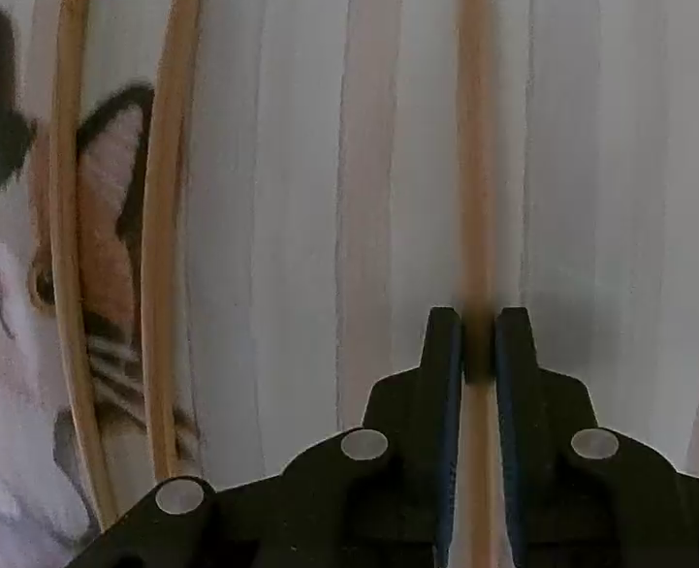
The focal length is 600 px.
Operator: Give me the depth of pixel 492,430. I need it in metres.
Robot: The depth is 0.134 metres.
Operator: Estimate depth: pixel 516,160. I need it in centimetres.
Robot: 12.5 centimetres.
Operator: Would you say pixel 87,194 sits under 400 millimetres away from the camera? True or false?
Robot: True
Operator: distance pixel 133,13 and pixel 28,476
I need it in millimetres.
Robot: Estimated: 153 millimetres.
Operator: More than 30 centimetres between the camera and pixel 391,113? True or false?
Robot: False
